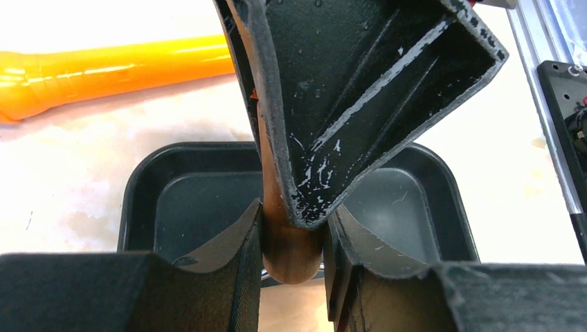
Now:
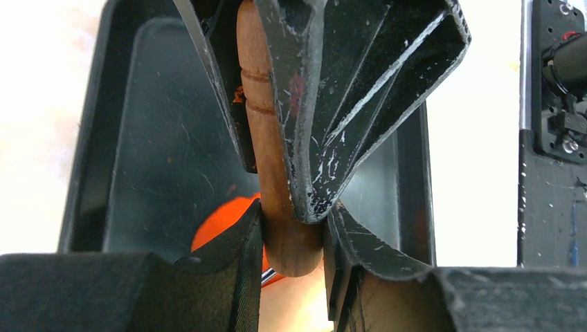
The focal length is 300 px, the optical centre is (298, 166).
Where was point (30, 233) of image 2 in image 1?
out of view
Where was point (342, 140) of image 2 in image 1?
moved
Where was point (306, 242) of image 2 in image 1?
moved
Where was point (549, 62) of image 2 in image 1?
[579, 134]
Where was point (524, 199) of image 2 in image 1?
out of view
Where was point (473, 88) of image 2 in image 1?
[504, 181]
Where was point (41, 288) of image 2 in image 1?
on the gripper
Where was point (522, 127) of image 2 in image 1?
[572, 211]
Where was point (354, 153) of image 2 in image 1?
moved
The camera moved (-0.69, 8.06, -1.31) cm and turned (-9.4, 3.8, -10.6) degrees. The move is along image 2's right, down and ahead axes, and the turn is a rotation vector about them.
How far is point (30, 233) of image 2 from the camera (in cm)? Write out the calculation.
In image 1: out of view, so can't triangulate
Estimated depth: about 17.5 cm
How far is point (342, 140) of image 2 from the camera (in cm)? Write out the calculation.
In image 1: it moved, so can't triangulate
Estimated depth: about 10.0 cm
